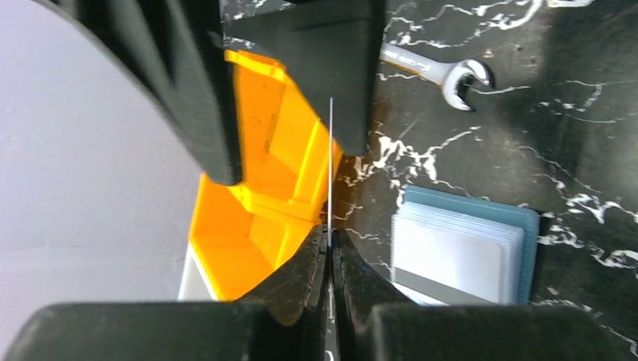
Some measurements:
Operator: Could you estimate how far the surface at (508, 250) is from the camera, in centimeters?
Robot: around 21.6 cm
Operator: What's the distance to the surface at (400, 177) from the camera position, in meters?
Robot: around 0.313 m
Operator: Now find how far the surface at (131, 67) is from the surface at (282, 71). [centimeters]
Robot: around 20.0 cm
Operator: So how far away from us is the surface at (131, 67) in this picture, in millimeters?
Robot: around 137 mm
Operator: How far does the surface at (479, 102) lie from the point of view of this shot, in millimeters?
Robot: around 256 mm
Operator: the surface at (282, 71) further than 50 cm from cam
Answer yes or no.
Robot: no
